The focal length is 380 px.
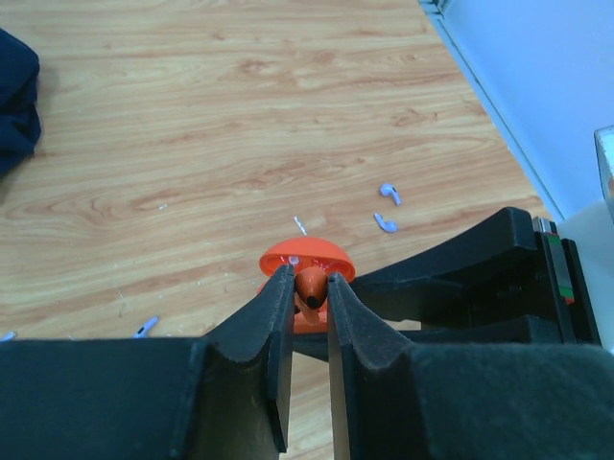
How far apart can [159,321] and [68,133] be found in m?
0.249

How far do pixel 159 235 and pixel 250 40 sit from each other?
0.339m

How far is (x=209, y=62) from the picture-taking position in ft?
1.716

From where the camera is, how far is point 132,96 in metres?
0.470

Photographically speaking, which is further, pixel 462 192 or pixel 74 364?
pixel 462 192

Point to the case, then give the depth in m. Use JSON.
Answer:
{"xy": [307, 257], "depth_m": 0.176}

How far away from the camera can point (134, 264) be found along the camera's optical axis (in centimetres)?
38.4

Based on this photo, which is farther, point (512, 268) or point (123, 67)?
point (123, 67)

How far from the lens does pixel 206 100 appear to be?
1.621 feet

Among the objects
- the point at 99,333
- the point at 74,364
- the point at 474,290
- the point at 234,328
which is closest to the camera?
the point at 74,364

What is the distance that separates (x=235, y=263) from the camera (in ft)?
1.342

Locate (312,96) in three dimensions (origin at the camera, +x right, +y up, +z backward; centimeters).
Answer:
(-0.1, 19.8, -54.1)

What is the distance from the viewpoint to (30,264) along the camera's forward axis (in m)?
0.361

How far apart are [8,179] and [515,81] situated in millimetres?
766

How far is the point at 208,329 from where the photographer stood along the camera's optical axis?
1.228 ft

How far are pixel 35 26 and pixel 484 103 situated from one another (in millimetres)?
712

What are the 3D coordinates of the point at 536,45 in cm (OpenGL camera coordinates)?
(37.1, 31.2, -61.4)

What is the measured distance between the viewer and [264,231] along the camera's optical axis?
17.06 inches
